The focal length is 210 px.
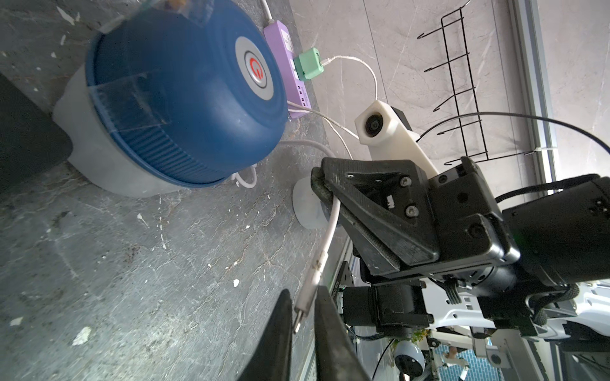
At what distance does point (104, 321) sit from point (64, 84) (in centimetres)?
13.2

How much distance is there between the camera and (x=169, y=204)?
16.8 centimetres

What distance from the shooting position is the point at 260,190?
0.276 metres

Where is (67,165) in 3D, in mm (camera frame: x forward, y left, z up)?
(121, 135, 9)

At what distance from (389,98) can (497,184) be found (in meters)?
0.350

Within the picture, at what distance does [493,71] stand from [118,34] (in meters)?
0.692

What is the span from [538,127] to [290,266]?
0.610 metres

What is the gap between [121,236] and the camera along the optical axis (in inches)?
5.35

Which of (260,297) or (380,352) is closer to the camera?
(260,297)

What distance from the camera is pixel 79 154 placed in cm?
11.4

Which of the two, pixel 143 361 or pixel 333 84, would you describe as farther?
pixel 333 84

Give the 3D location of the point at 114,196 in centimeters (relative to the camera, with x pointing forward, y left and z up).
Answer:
(13.8, 12.3, -0.9)

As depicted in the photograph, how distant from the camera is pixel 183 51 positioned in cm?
7.8

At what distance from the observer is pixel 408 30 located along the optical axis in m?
0.540

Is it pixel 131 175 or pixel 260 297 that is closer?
pixel 131 175

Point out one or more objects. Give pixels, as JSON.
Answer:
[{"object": "plug", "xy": [305, 297]}, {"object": "cable", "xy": [331, 224]}]

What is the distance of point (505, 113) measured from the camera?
50.2 cm

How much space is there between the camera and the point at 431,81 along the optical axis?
0.548m
